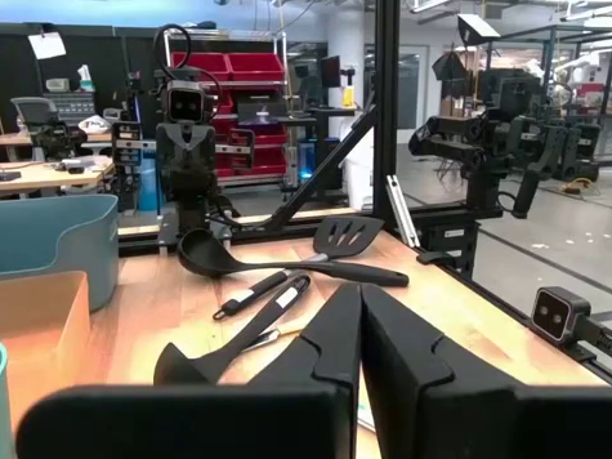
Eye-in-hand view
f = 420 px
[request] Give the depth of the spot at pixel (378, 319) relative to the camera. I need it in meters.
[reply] 0.08
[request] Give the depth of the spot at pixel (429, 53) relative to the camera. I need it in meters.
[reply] 5.55
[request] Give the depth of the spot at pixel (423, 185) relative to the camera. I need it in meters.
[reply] 4.71
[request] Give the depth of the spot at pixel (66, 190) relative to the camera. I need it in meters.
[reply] 2.09
